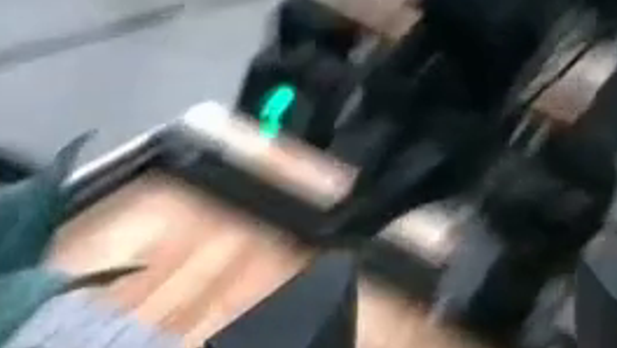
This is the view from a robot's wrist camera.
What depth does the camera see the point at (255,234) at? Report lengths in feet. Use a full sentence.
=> Looking through the camera, the point at (255,234) is about 2.4 feet away.
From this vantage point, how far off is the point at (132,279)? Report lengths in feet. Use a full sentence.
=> The scene depth at the point at (132,279) is 2.1 feet.
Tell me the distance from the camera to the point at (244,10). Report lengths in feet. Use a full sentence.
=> From the lens, the point at (244,10) is about 14.6 feet away.
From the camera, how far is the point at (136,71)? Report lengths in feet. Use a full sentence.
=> Relative to the camera, the point at (136,71) sits at a depth of 10.8 feet.
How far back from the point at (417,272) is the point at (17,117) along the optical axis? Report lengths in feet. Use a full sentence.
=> The distance from the camera to the point at (17,117) minus the distance to the point at (417,272) comes out to 6.3 feet.
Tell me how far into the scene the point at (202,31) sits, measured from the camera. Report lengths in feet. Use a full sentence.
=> The camera is separated from the point at (202,31) by 12.9 feet.
